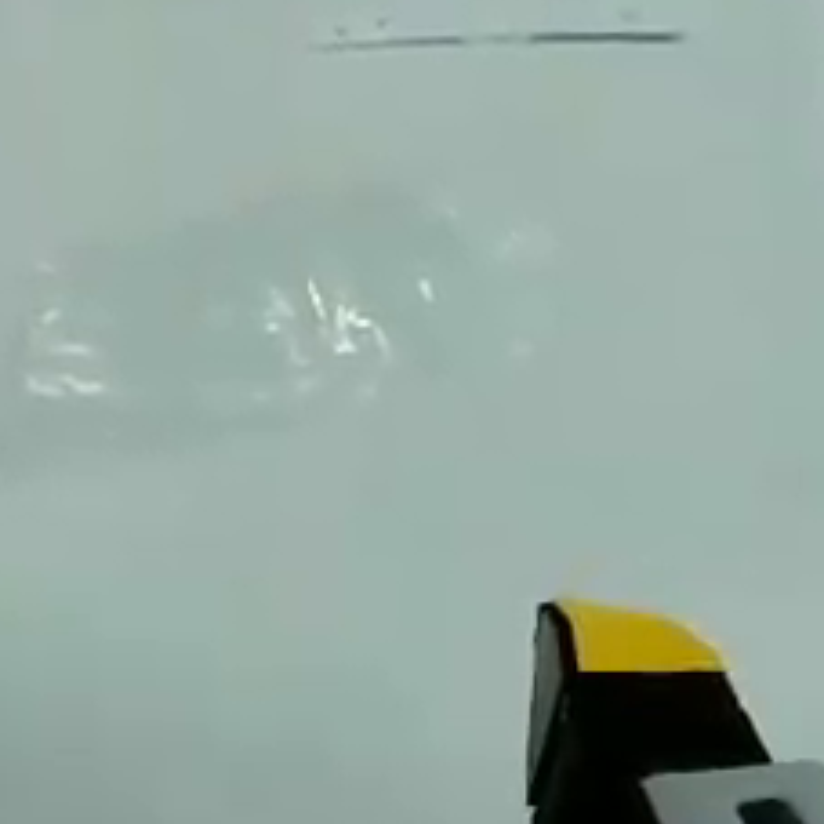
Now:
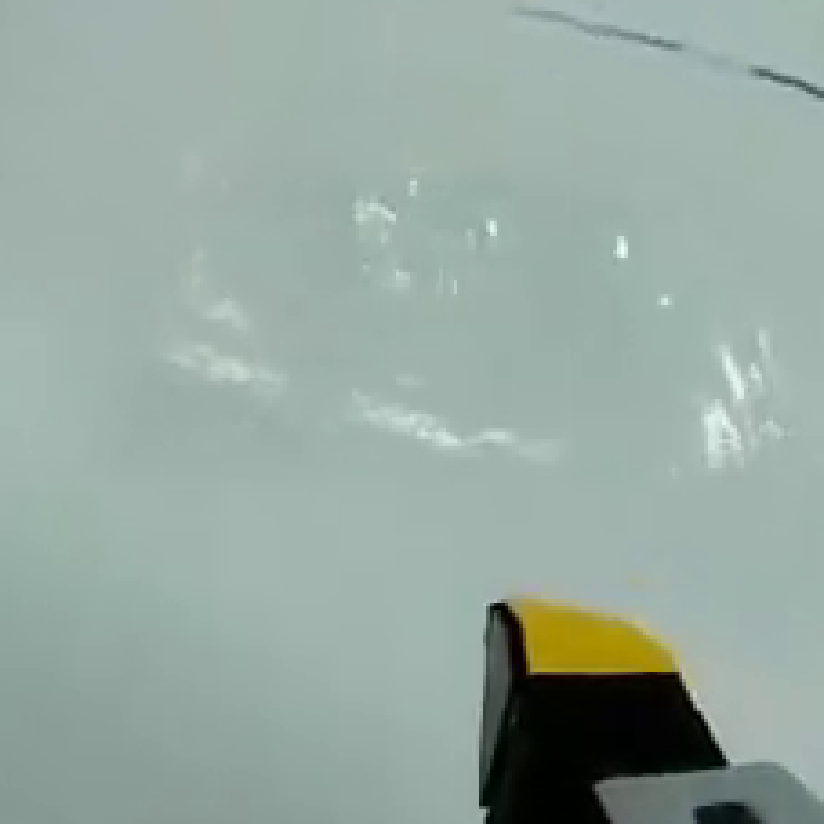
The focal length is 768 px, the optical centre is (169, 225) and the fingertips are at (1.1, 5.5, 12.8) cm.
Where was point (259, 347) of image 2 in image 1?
[160, 389]
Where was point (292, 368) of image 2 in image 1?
[194, 400]
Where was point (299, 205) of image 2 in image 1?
[171, 260]
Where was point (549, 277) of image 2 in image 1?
[418, 271]
